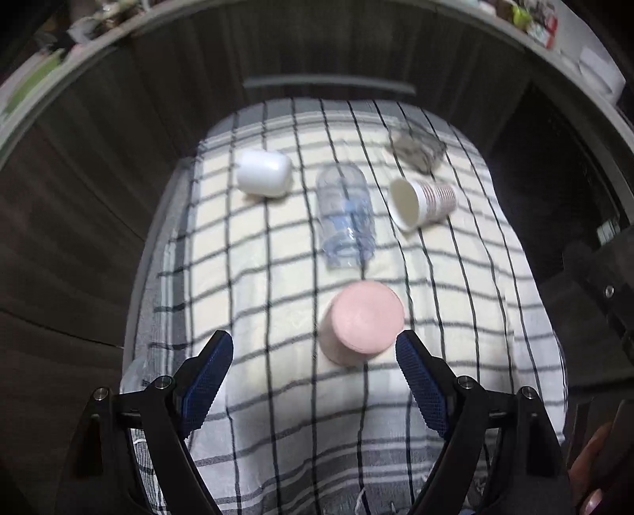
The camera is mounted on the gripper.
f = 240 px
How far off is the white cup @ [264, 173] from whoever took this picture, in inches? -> 11.5 inches
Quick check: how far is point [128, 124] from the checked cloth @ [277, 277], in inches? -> 31.4 inches
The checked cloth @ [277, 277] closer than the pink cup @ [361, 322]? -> no
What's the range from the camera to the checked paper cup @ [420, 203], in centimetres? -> 26.7 centimetres
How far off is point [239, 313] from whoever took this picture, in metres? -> 0.270 metres
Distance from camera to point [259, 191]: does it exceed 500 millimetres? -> no
